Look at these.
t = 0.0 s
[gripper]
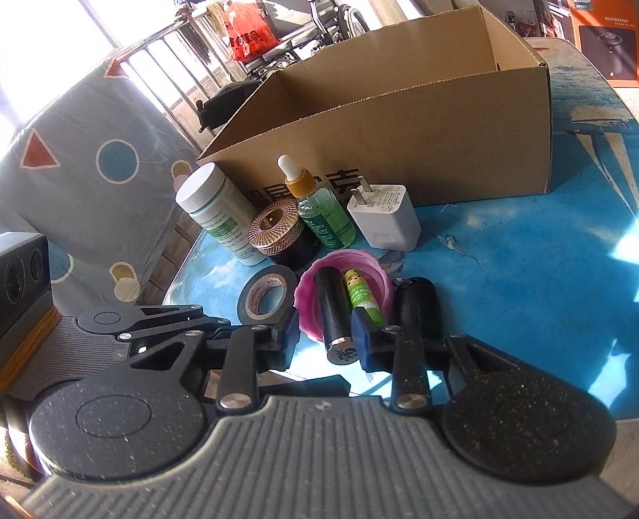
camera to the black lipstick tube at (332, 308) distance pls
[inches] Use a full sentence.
The distance from the camera to the black lipstick tube at (332, 308) is 6.8 in.
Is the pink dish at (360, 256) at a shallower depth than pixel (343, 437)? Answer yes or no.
no
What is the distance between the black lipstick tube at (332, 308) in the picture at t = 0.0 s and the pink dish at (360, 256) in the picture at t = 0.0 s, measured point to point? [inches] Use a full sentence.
In the real scene, the black lipstick tube at (332, 308) in the picture at t = 0.0 s and the pink dish at (360, 256) in the picture at t = 0.0 s are separated by 2.4 in, point to point.
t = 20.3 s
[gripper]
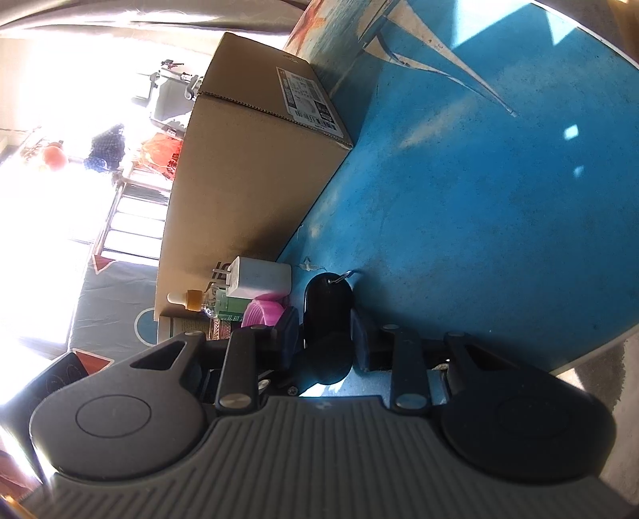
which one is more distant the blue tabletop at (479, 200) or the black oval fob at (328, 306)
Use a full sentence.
Between the blue tabletop at (479, 200) and the black oval fob at (328, 306), the greater distance from the camera belongs to the black oval fob.
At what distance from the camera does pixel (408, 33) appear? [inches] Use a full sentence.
Measured from the camera, pixel (408, 33) is 6.7 in away.
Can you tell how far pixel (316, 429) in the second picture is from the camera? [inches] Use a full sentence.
The photo places pixel (316, 429) in the second picture at a depth of 2.0 in.
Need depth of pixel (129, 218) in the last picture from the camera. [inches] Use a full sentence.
Pixel (129, 218) in the last picture sits 64.7 in from the camera.
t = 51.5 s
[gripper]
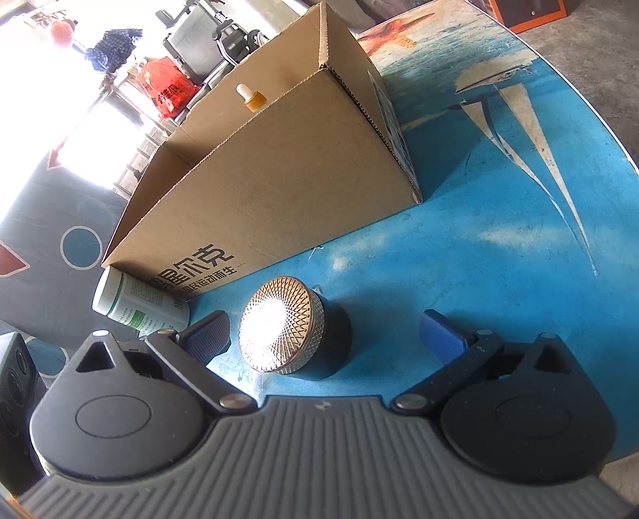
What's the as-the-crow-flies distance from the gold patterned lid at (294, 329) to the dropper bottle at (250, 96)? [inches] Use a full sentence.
Taking depth into account, the gold patterned lid at (294, 329) and the dropper bottle at (250, 96) are 10.4 in apart.
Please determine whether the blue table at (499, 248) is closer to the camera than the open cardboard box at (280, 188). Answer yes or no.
yes
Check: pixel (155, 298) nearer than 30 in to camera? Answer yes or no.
yes
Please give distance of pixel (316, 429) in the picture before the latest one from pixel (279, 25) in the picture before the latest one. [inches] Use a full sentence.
Taking depth into account, pixel (316, 429) in the picture before the latest one and pixel (279, 25) in the picture before the latest one are 54.8 in apart.
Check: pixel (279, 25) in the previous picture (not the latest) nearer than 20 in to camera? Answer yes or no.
no
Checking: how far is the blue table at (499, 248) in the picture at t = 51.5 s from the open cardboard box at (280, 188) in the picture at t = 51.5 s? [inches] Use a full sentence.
The actual distance between the blue table at (499, 248) in the picture at t = 51.5 s and the open cardboard box at (280, 188) in the picture at t = 51.5 s is close to 5.5 in.
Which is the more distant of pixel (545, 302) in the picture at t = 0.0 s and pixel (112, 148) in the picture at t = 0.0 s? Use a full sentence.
Comparing pixel (545, 302) in the picture at t = 0.0 s with pixel (112, 148) in the picture at t = 0.0 s, the object at greater depth is pixel (112, 148) in the picture at t = 0.0 s.
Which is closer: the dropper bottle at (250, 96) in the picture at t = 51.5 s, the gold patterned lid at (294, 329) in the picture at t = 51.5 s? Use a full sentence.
Weighing the dropper bottle at (250, 96) in the picture at t = 51.5 s against the gold patterned lid at (294, 329) in the picture at t = 51.5 s for camera distance, the nearer is the gold patterned lid.
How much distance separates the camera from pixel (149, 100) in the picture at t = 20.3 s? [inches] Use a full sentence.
Measured from the camera, pixel (149, 100) in the picture at t = 20.3 s is 63.2 in away.
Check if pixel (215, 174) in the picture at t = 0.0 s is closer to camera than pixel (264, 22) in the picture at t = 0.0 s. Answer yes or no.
yes
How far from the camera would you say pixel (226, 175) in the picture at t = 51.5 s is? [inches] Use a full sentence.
Pixel (226, 175) in the picture at t = 51.5 s sits 6.9 in from the camera.
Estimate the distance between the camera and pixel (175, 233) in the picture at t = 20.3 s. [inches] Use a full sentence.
The range from the camera to pixel (175, 233) in the picture at t = 20.3 s is 9.1 in.
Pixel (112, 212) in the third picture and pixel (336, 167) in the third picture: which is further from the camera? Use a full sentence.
Of pixel (112, 212) in the third picture and pixel (336, 167) in the third picture, the one with the larger depth is pixel (112, 212) in the third picture.
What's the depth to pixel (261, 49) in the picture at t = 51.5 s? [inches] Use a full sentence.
In camera coordinates, pixel (261, 49) in the picture at t = 51.5 s has a depth of 11.6 in.
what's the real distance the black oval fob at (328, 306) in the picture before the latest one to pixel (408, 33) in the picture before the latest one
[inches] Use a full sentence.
The distance of the black oval fob at (328, 306) in the picture before the latest one from pixel (408, 33) in the picture before the latest one is about 7.7 in.
